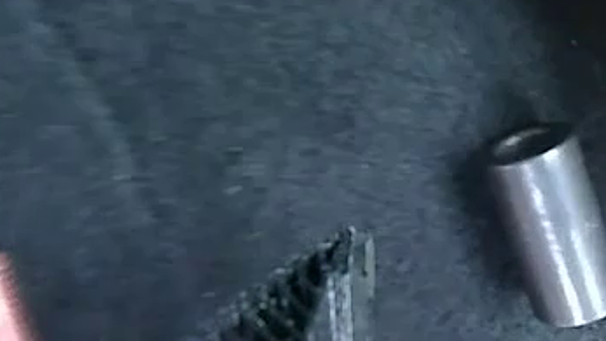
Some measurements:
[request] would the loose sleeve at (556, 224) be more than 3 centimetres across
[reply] no
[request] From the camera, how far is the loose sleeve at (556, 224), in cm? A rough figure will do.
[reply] 16 centimetres
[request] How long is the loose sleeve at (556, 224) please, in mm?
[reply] 43 millimetres
